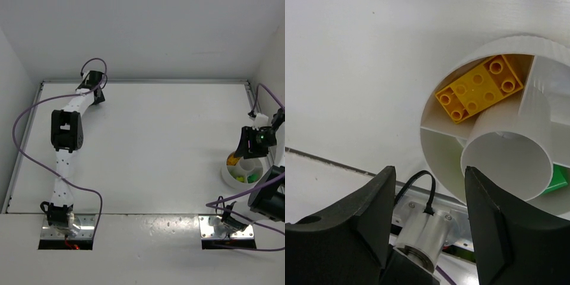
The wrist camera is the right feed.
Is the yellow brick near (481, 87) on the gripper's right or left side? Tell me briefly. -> Should be right.
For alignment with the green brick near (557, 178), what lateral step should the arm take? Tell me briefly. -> Just about 110mm right.
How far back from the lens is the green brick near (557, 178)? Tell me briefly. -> Looks like 216mm.
